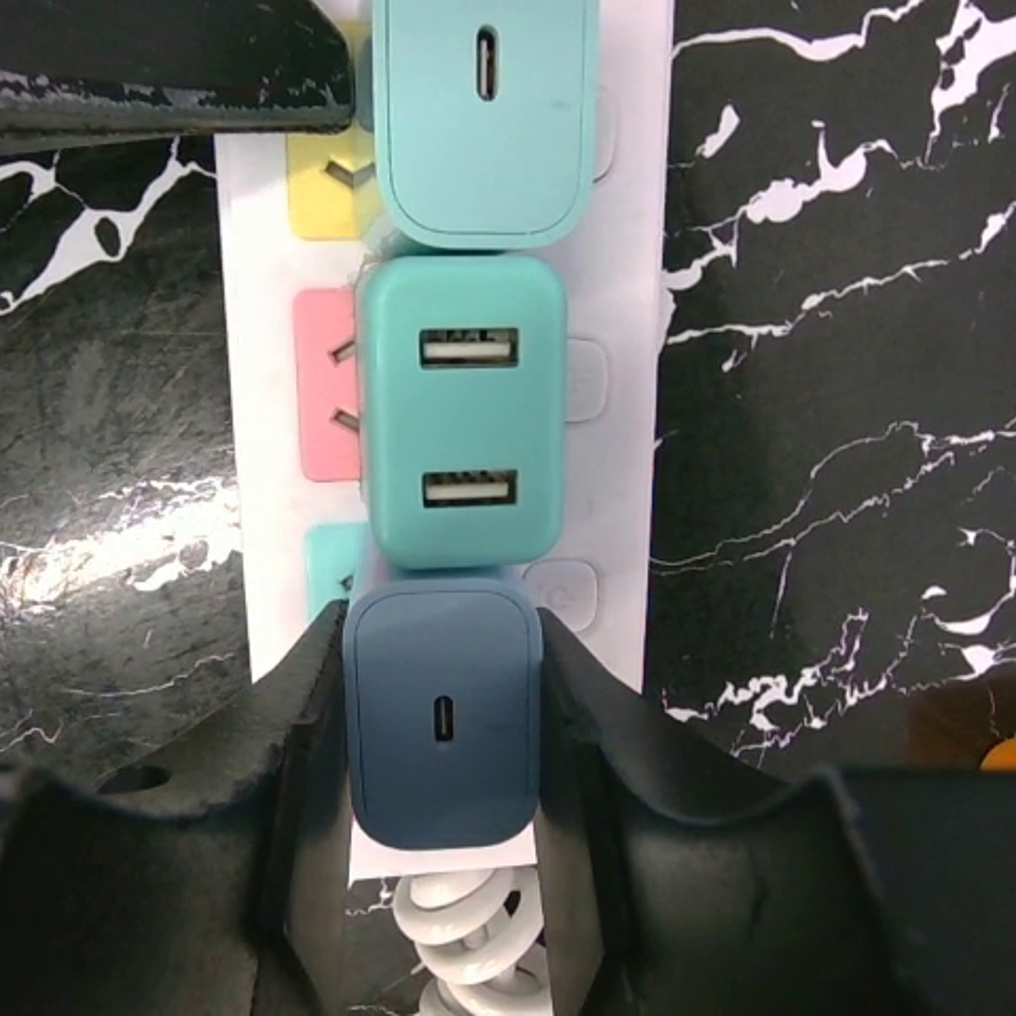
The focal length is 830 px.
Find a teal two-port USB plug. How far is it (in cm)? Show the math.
Position in the image: (464, 413)
Edge pixels: (464, 257), (464, 568)
Size in the image = 568 - 257 = 311 px
Actual size ≈ 4.3 cm
Distance from the camera = focal length × actual size / size in the image = 830 × 4.3 / 311 = 11.5 cm
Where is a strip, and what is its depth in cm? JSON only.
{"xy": [619, 456], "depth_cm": 15.7}
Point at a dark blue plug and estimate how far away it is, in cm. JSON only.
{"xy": [445, 731], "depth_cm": 12.5}
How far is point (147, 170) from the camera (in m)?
0.162
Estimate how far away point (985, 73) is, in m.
0.176
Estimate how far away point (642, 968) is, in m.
0.067
